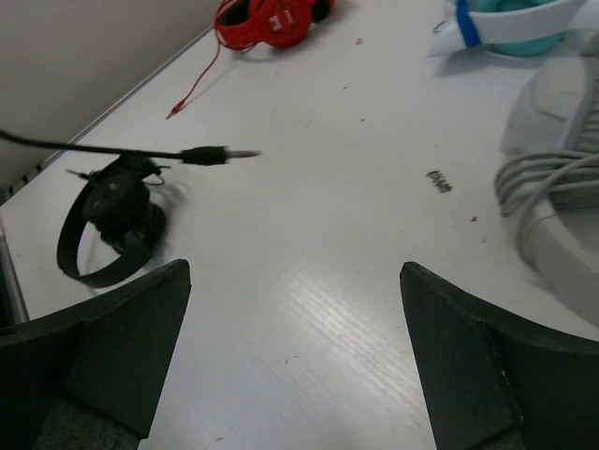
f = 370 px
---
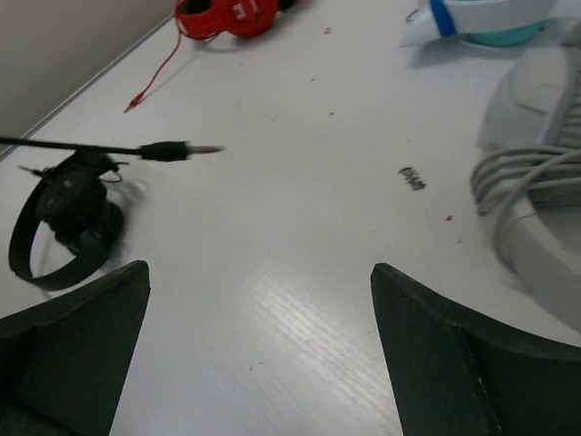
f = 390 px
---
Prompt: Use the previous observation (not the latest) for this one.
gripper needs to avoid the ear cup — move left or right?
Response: Left

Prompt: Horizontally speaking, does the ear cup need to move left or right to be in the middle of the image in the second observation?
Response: Left

